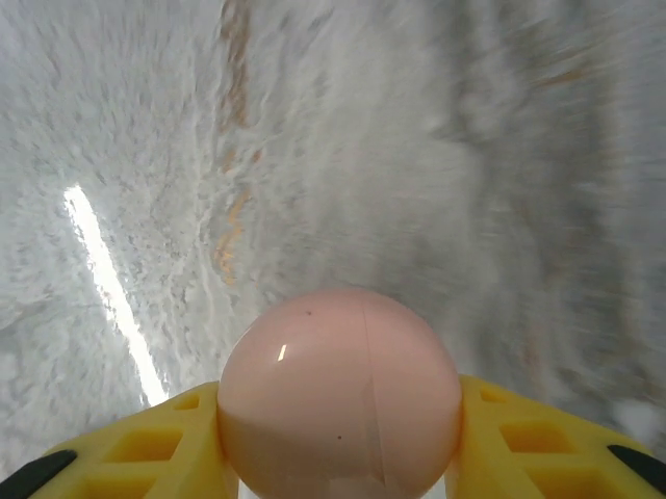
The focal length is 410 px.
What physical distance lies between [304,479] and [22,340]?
119mm

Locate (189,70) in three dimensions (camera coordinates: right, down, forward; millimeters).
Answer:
(-49, -61, 136)

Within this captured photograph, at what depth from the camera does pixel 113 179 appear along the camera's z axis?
0.136m

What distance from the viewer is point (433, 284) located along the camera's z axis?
0.146 meters

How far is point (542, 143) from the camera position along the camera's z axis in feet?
0.482

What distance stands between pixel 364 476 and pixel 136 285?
103 millimetres

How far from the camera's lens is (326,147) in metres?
0.141

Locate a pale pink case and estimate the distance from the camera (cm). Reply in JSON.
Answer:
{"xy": [338, 390], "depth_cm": 6.9}

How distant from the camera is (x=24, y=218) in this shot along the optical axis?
134 mm

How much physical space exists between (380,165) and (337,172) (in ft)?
0.050

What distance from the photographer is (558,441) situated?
0.066 m

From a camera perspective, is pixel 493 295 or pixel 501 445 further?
pixel 493 295

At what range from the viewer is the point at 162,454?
0.236 feet

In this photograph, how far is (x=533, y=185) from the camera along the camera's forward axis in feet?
0.483

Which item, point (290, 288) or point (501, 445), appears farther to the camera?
point (290, 288)

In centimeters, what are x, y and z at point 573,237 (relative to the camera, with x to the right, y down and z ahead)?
(8.9, -0.5, 14.9)

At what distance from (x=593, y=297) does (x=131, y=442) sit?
15.6 centimetres

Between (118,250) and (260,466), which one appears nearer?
(260,466)
